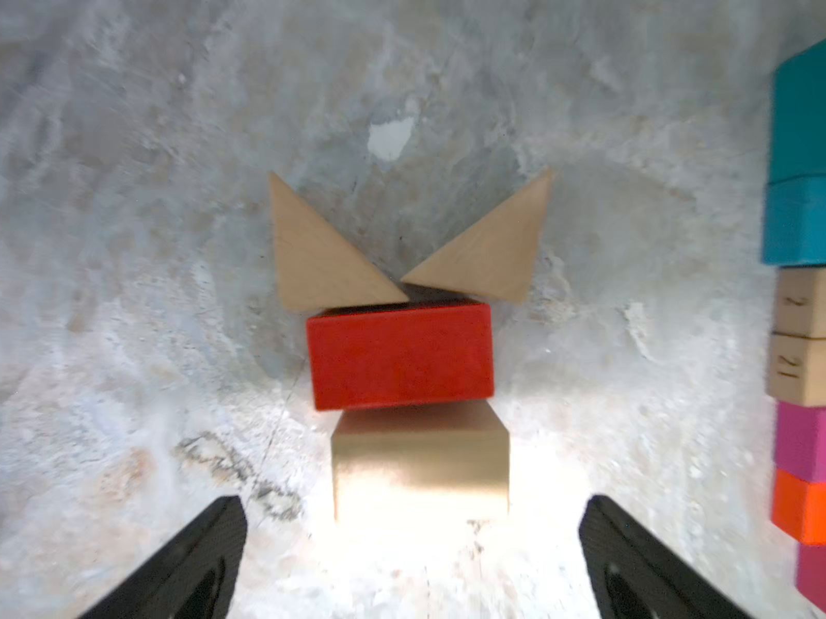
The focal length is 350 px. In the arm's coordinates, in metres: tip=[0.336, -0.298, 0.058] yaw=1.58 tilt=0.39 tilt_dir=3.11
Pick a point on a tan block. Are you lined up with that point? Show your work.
Tan block: at (418, 461)
Where the gripper would land: (407, 470)
Offset right in the image ~ 0.004 m
Offset up in the image ~ 0.003 m
Image right, in the arm's axes = (cos(yaw), sin(yaw)) = (cos(1.58), sin(1.58)) = (-0.009, 1.000)
Image up, in the arm's axes = (-sin(yaw), cos(yaw)) = (-1.000, -0.009)
Move = offset right * image right + offset up * image up = 0.004 * (-0.009, 1.000) + 0.003 * (-1.000, -0.009) = (-0.003, 0.004) m
Target = tip + move = (0.336, -0.298) + (-0.003, 0.004) = (0.333, -0.294) m
Distance to move = sqrt((-0.003)**2 + 0.004**2) = 0.005 m
Lined up (within 0.02 m)? 0.005 < 0.02, so yes
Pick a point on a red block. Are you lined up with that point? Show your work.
Red block: at (400, 353)
Where the gripper would land: (407, 470)
Offset right in the image ~ -0.002 m
Offset up in the image ~ 0.037 m
Image right, in the arm's axes = (cos(yaw), sin(yaw)) = (cos(1.58), sin(1.58)) = (-0.009, 1.000)
Image up, in the arm's axes = (-sin(yaw), cos(yaw)) = (-1.000, -0.009)
Move = offset right * image right + offset up * image up = -0.002 * (-0.009, 1.000) + 0.037 * (-1.000, -0.009) = (-0.037, -0.002) m
Target = tip + move = (0.336, -0.298) + (-0.037, -0.002) = (0.299, -0.300) m
Distance to move = sqrt((-0.037)**2 + (-0.002)**2) = 0.037 m
Lined up (within 0.02 m)? 0.037 >= 0.02, so no
